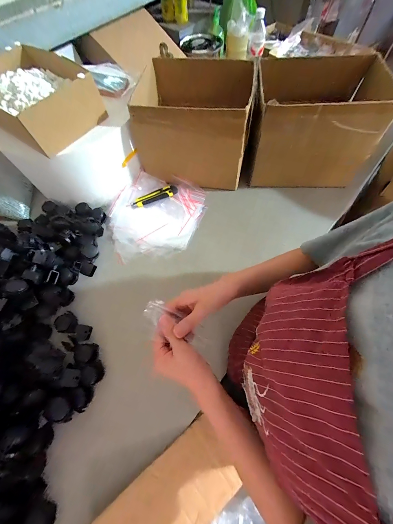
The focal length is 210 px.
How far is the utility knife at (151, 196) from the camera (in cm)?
69.3
